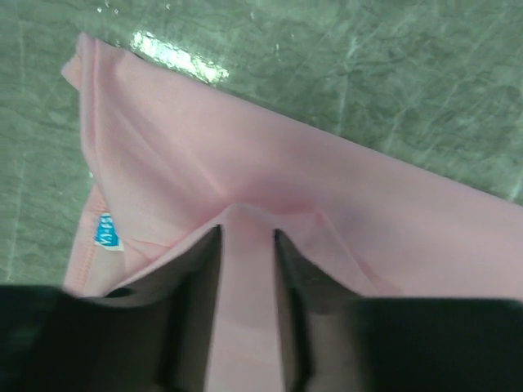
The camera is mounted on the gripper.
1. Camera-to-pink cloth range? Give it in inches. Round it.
7
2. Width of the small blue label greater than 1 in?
no
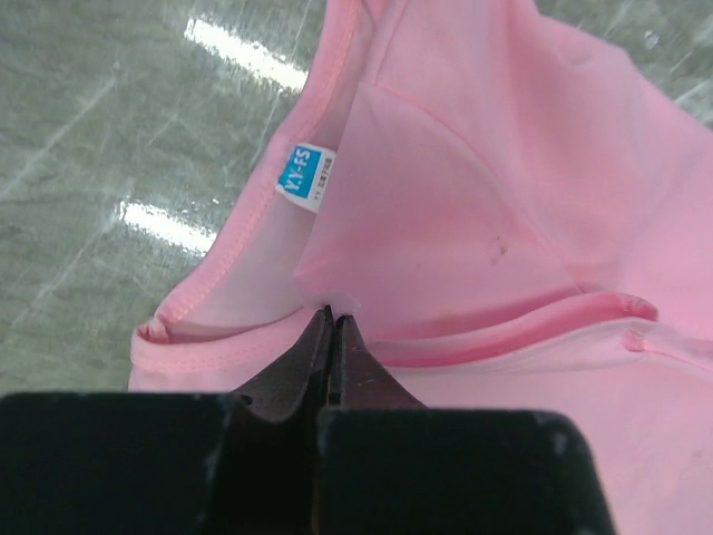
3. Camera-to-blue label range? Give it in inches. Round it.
7
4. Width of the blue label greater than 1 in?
no
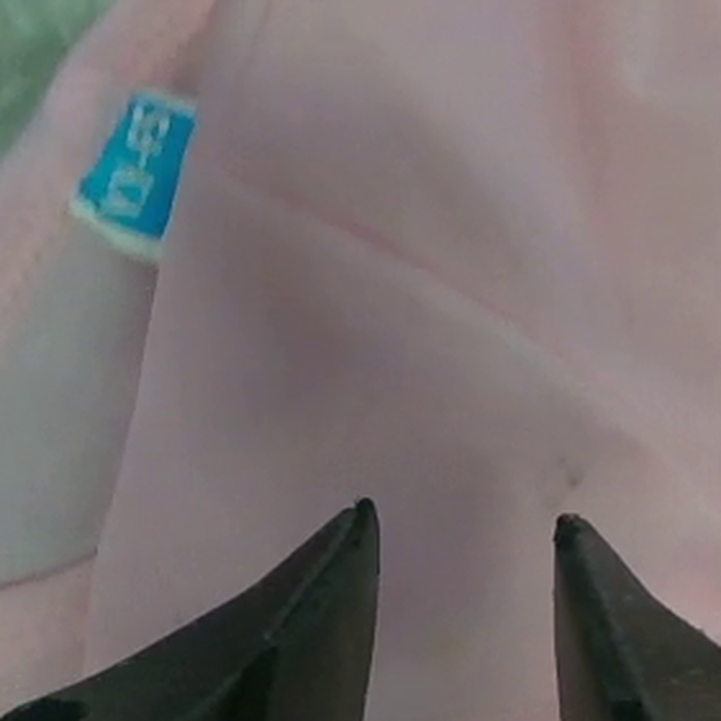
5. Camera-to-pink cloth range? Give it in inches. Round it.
7
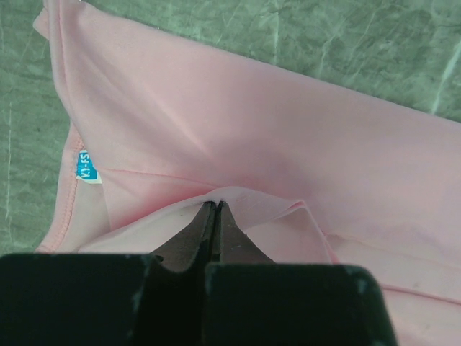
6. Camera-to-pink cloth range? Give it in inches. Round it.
8
